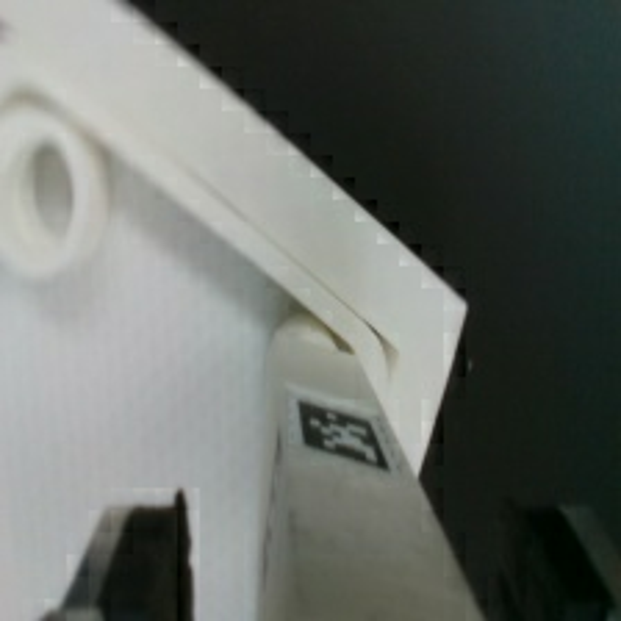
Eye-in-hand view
foreground pick, pixel (12, 34) vs pixel (472, 209): pixel (12, 34)
viewer distance to pixel (206, 345): 7in
depth of pixel (300, 228): 6in
camera range to pixel (134, 231): 7in
measured depth of pixel (103, 250): 7in
pixel (492, 223) camera distance: 8in
